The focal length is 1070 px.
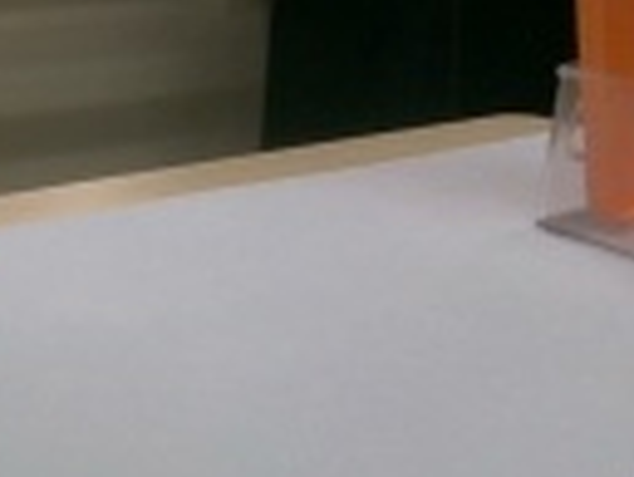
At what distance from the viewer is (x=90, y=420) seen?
0.318 m

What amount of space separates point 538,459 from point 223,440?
0.297 ft

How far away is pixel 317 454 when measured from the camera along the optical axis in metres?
0.318

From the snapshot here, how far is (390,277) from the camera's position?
45.7 centimetres

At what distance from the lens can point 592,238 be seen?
0.515 meters

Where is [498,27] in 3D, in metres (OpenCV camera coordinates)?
(0.224, -0.274, 1.547)

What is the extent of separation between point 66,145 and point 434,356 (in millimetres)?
1450

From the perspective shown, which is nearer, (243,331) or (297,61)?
(243,331)

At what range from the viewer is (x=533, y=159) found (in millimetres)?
638

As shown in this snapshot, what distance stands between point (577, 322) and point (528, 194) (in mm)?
155

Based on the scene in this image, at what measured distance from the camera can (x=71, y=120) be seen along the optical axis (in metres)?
1.744

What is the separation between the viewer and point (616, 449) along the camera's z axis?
345 millimetres

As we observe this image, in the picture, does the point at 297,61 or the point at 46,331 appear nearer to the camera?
the point at 46,331

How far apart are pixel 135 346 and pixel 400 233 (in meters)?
0.174

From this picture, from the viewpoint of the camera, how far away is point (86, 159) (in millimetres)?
1790

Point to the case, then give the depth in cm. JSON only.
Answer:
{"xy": [631, 31], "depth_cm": 52.7}

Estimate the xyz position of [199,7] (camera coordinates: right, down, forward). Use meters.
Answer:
(-0.203, -0.388, 1.848)

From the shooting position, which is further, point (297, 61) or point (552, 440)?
point (297, 61)
